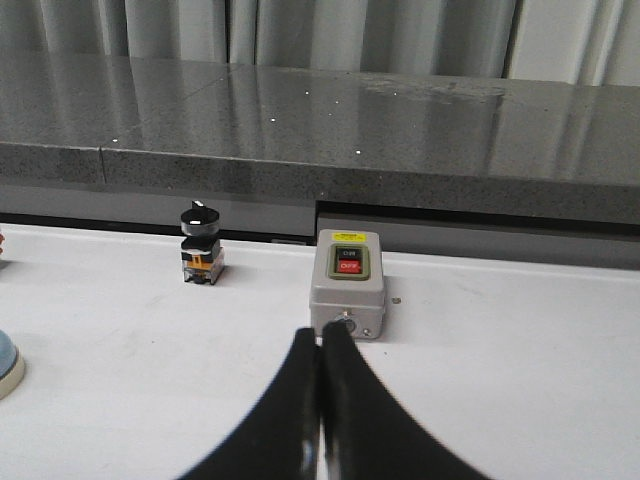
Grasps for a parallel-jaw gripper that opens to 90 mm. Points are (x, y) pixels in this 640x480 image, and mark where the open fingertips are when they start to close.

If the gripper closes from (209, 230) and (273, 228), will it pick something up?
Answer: No

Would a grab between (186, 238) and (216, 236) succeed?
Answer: No

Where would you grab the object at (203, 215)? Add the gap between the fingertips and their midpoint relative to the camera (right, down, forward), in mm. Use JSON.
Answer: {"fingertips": [[170, 239], [232, 235]], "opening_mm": 55, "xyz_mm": [-106, 8, 452]}

